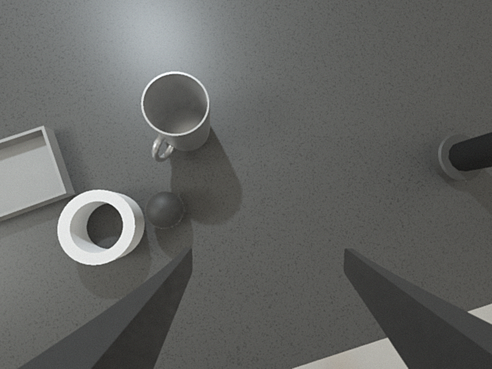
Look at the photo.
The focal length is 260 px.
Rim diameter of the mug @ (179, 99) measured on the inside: 86 millimetres
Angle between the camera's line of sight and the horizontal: 82°
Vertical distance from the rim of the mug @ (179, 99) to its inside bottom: 106 millimetres
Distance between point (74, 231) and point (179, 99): 261 millimetres
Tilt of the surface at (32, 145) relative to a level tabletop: 0°
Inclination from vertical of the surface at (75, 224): 0°
